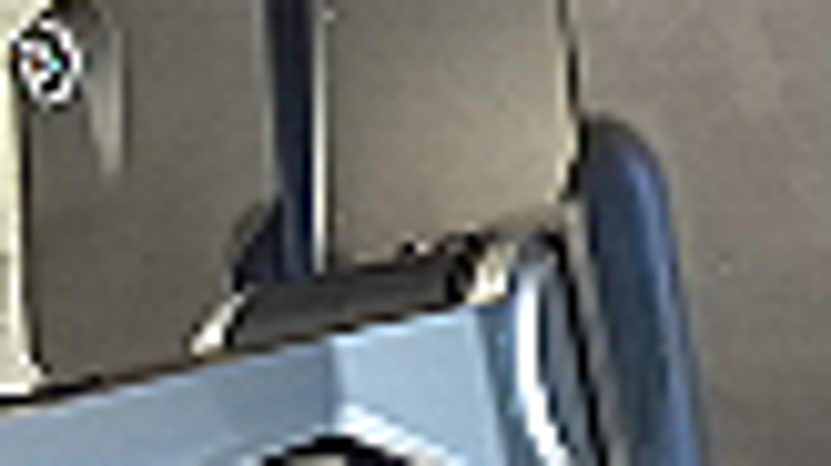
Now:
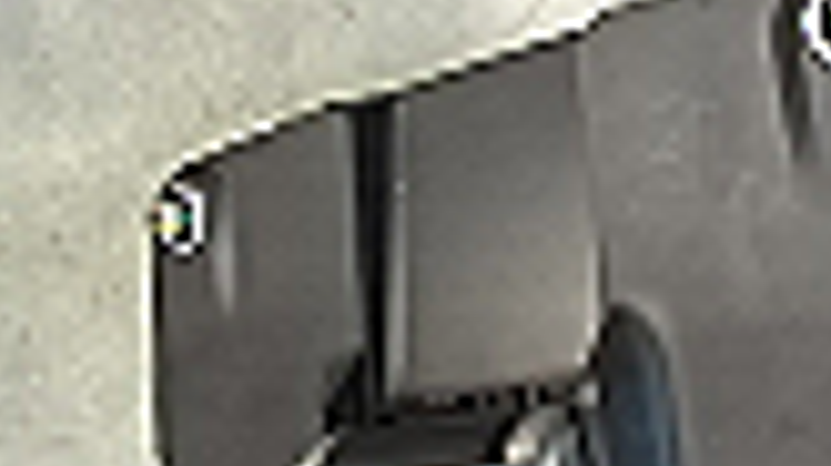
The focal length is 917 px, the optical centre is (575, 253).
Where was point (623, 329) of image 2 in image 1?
[606, 136]
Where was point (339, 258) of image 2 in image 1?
[249, 94]
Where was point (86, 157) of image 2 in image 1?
out of view
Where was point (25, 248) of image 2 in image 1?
out of view
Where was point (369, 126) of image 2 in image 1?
out of view
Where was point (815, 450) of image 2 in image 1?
out of view
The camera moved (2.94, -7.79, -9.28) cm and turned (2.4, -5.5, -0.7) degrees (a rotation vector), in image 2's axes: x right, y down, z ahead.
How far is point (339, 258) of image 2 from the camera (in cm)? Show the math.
In image 1: (249, 94)
Lens distortion: small
With the camera's turn undone = (249, 94) rotated by (-2.4, 5.5, 0.7) degrees = (349, 134)
Disparity in y = 134 - 258 = -124 px
Pixels from centre = 134 - 253 = -119 px
Depth = (focal length · move down - pixels from centre · move ahead) / disparity = (917 · (-7.79) - (-119) · (-9.28)) / (-124) = (-7143.43 - 1104.32) / (-124) = -8247.75 / (-124) = 66.5 cm
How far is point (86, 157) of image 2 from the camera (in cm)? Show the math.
In image 1: out of view, so can't triangulate
Estimated depth ≈ 121.6 cm
